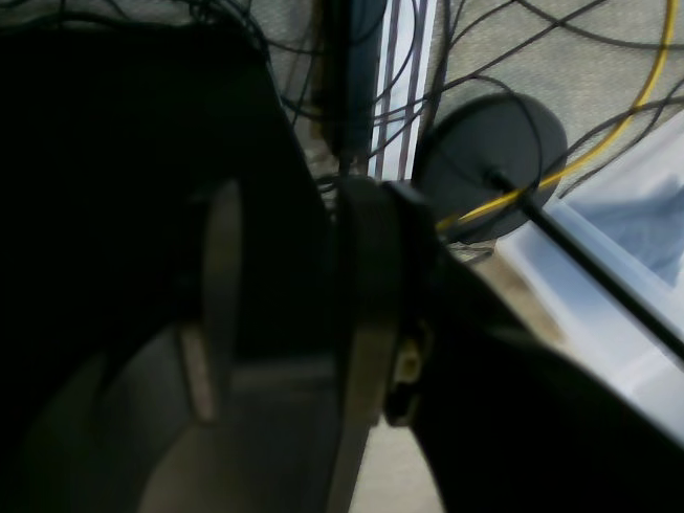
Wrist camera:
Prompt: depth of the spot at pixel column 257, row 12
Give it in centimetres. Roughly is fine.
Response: 58cm

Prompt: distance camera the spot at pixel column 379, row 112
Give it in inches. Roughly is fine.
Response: 26in

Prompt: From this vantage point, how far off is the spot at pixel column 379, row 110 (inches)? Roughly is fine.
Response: 26in

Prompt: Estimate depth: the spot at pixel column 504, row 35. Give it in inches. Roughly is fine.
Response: 27in

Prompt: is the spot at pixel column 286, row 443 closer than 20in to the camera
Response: Yes

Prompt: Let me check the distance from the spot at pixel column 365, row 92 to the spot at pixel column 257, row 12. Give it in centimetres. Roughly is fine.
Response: 14cm

